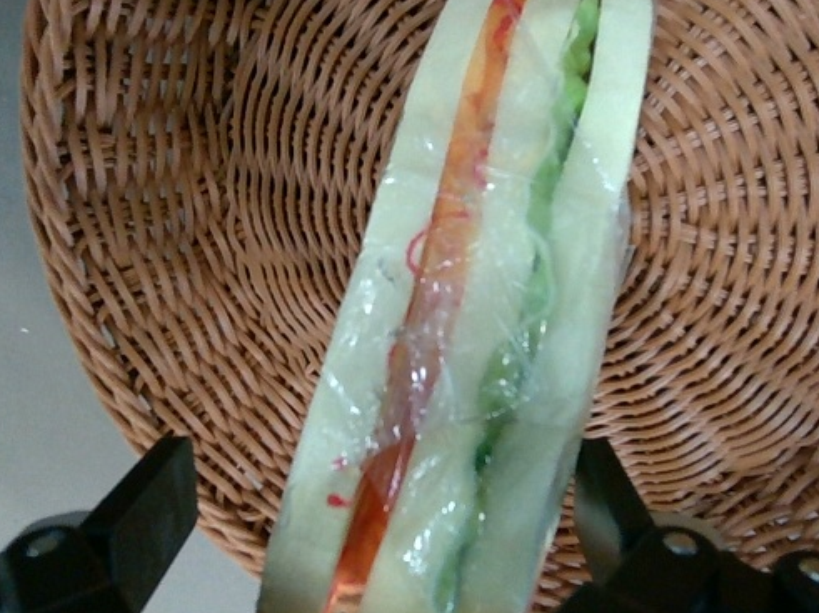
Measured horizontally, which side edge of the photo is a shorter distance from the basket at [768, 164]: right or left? right
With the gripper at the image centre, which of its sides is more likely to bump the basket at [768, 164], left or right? right
